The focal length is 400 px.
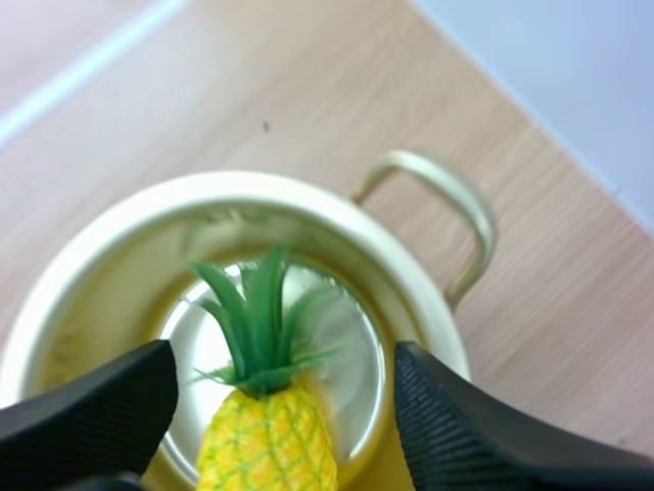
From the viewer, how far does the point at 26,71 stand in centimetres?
25.0

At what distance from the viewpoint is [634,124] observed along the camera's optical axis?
0.218 m

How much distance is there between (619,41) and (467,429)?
0.265 metres

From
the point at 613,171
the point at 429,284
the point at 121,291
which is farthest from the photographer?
the point at 613,171

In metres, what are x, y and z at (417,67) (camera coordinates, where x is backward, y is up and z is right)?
(-0.236, 0.109, 0.053)

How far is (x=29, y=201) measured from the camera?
23.3 cm

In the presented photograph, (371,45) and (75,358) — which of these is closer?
(75,358)

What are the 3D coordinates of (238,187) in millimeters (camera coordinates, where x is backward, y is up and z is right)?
(-150, 23, -34)

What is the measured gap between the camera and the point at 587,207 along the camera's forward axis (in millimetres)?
215

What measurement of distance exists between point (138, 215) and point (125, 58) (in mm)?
155

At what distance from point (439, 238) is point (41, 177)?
237 mm

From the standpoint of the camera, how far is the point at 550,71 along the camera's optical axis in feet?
0.755

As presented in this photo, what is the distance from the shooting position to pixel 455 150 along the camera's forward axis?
0.225 metres

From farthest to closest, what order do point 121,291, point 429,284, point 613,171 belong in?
1. point 613,171
2. point 121,291
3. point 429,284

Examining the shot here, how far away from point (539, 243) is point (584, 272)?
0.027m

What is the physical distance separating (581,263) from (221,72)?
235 millimetres

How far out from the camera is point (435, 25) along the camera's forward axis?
0.240m

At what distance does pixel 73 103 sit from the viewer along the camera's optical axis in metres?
0.244

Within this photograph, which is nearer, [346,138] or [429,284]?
[429,284]

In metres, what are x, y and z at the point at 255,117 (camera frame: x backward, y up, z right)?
(-0.236, 0.079, -0.044)

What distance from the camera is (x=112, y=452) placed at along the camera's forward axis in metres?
0.084

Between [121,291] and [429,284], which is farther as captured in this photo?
[121,291]

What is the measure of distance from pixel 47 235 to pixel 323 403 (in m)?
0.185
